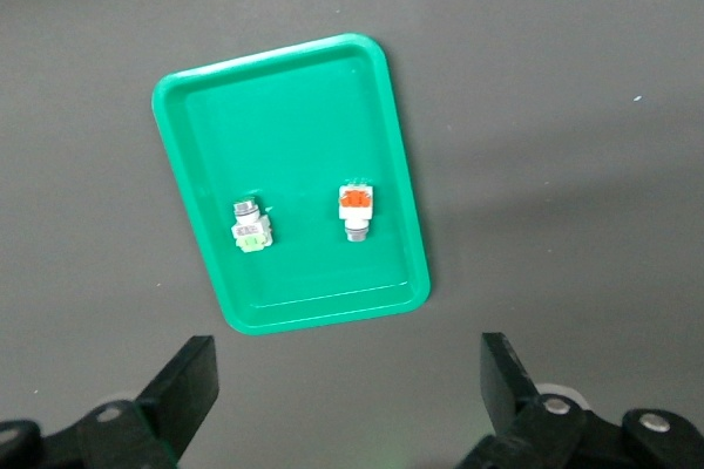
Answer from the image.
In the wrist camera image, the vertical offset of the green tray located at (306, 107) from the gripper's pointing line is 5.0 in up.
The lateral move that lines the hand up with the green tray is 2.9 in left.
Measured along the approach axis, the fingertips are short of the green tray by 14.4 in.
